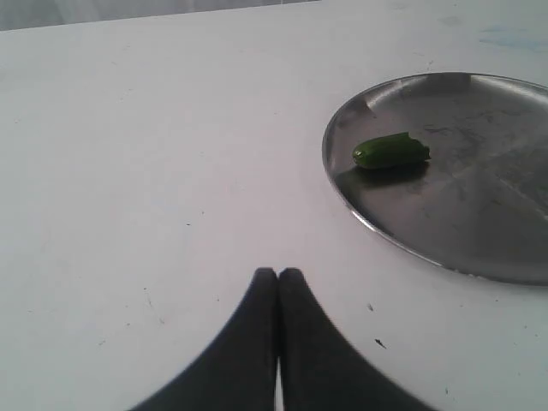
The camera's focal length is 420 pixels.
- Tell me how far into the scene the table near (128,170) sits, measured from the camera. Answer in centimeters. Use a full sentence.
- The depth of the table near (128,170) is 36.9 cm.
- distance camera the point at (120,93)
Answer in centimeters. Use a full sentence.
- In this image, the depth of the point at (120,93) is roughly 48.4 cm.
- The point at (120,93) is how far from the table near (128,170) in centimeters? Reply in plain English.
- Straight-line distance, the table near (128,170) to the point at (120,93): 15.5 cm.
